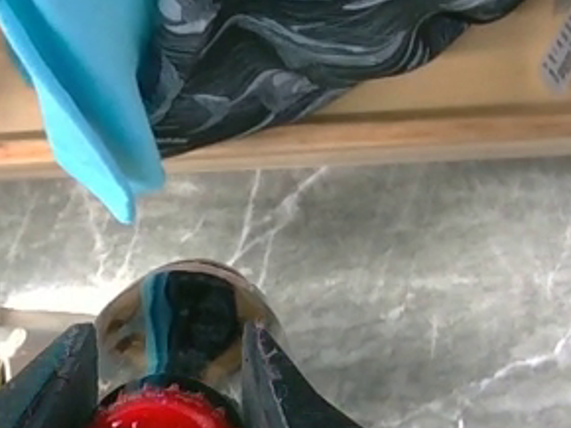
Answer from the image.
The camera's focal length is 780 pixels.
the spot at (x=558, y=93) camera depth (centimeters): 50.8
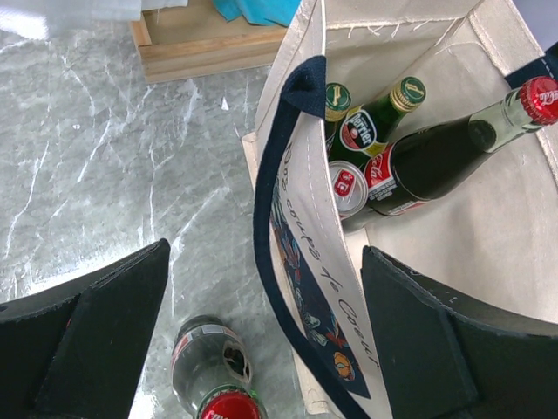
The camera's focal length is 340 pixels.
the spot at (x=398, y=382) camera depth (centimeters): 10.3
